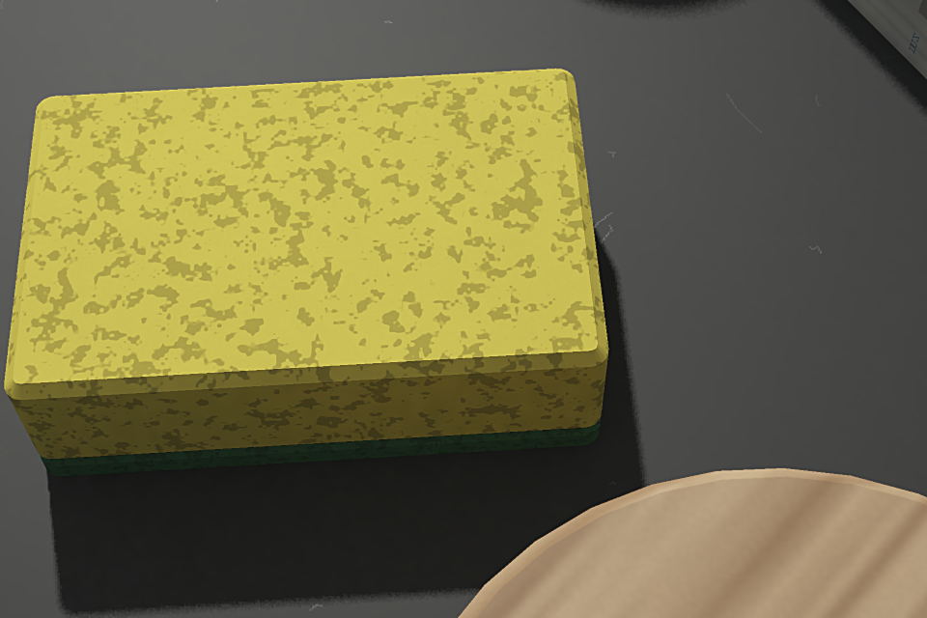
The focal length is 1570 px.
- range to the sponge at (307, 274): 28 centimeters
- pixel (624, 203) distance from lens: 32 centimeters
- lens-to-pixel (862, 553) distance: 16 centimeters
